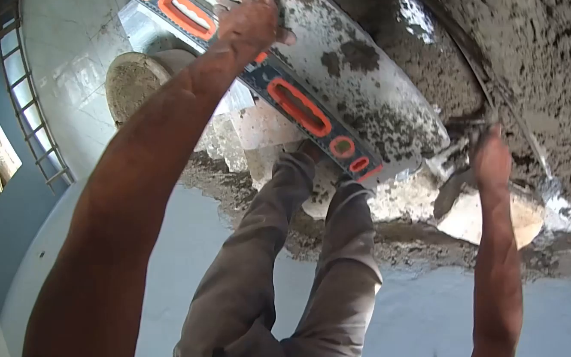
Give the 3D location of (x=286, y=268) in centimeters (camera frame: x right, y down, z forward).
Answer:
(0.1, 31.5, 89.0)

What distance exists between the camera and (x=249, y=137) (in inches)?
29.71

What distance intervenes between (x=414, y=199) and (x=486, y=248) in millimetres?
582

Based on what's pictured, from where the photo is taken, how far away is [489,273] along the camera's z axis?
26.1 cm

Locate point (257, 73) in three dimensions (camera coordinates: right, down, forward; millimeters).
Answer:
(-47, -165, 393)

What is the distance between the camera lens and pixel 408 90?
1.206ft

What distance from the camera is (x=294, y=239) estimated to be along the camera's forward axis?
100.5 centimetres

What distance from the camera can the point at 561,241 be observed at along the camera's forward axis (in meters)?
0.558

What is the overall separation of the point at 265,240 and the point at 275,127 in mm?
319

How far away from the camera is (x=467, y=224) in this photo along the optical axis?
0.561 m

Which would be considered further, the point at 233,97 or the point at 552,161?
the point at 233,97

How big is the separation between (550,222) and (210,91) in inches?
43.90

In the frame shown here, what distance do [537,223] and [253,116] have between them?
865mm

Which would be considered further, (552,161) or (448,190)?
(448,190)

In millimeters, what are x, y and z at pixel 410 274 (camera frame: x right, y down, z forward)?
(391, 296, 726)

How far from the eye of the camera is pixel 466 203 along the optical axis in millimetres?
528

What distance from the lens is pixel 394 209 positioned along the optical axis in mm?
903

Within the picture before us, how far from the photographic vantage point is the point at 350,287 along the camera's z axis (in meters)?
0.478

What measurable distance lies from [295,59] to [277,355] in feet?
1.615

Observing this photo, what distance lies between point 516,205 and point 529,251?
35.1 cm
